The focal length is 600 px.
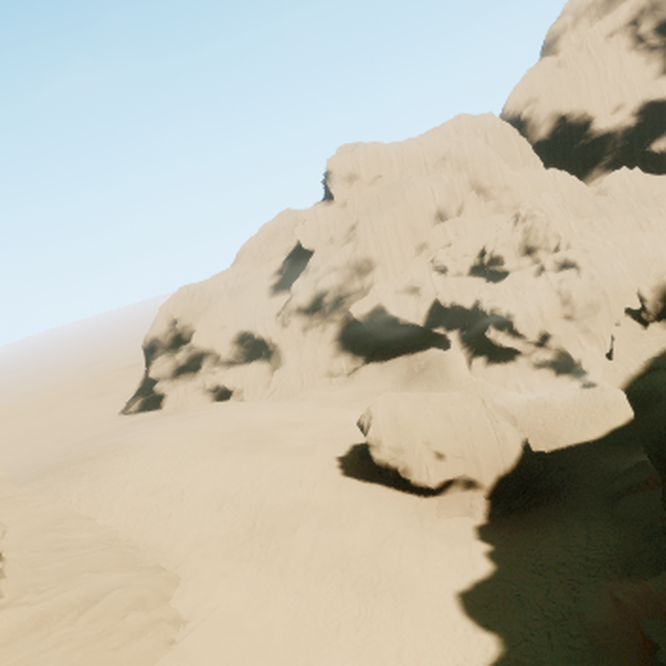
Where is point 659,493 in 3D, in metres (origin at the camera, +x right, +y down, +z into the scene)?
(15.16, 7.65, 28.16)

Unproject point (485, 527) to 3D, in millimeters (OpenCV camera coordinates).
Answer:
(7498, 9713, 29073)

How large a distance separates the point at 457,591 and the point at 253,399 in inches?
1994

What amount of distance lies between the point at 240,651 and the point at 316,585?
5.21 m

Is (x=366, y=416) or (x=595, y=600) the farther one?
(x=366, y=416)

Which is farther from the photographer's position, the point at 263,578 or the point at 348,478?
the point at 348,478

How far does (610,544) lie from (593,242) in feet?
106

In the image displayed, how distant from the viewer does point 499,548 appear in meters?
27.2

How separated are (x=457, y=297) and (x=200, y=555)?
1597 inches

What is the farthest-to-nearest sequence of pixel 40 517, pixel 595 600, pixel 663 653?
1. pixel 40 517
2. pixel 595 600
3. pixel 663 653

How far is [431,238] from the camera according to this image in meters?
73.5

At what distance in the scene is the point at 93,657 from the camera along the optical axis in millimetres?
15986

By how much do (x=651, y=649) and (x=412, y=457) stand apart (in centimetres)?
1609

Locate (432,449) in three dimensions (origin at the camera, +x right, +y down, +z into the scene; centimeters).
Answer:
(548, 666, 3309)

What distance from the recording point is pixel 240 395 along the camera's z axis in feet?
252

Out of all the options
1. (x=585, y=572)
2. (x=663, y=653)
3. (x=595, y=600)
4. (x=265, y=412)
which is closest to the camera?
(x=663, y=653)

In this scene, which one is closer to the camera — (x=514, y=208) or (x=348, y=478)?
(x=348, y=478)

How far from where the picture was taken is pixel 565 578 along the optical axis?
24.3 m

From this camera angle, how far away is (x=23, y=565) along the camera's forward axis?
2138cm

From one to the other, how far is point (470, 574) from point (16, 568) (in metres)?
18.2

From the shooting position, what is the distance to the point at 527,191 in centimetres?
7627

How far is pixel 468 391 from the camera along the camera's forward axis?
50.8 metres

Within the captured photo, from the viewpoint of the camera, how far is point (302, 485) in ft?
111
